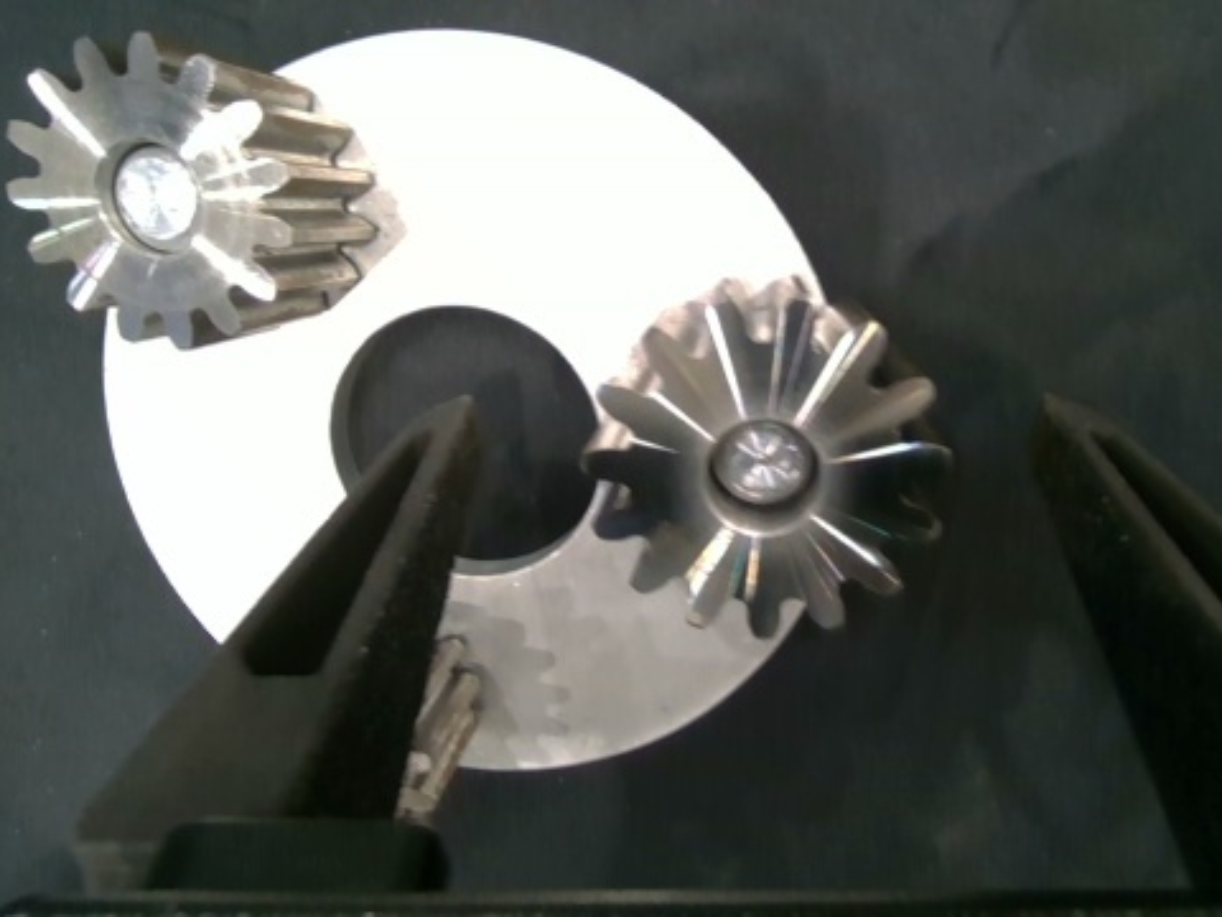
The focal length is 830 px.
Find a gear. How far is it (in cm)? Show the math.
Pixel: (759, 459)
Endpoints: (680, 311), (841, 583)
Size in the image = √((841 - 680)² + (583 - 311)²) = 316 px
True size ≈ 4.2 cm
Distance from the camera = focal length · true size / size in the image = 830 · 4.2 / 316 = 11.0 cm
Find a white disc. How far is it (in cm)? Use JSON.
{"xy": [579, 205], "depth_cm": 13.4}
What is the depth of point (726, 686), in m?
0.159
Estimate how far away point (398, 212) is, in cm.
13.7
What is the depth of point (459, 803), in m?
0.179
